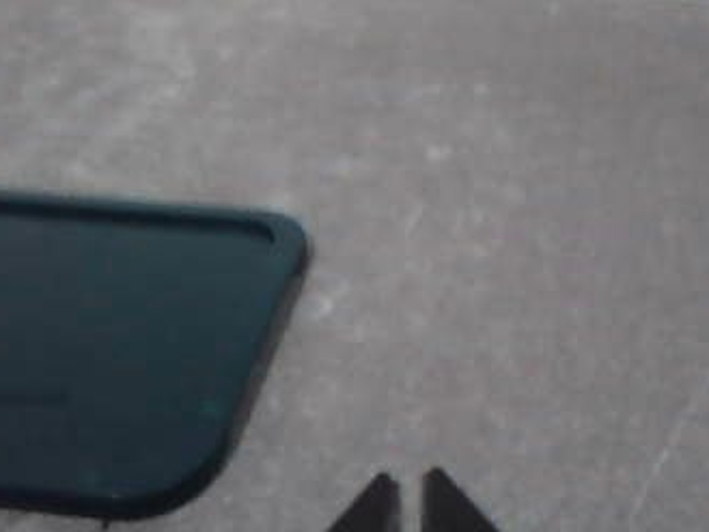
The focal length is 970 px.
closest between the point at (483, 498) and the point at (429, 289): The point at (483, 498)
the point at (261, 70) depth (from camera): 0.554 m
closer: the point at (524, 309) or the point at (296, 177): The point at (524, 309)
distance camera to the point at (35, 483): 0.277 m
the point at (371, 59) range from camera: 0.572 m
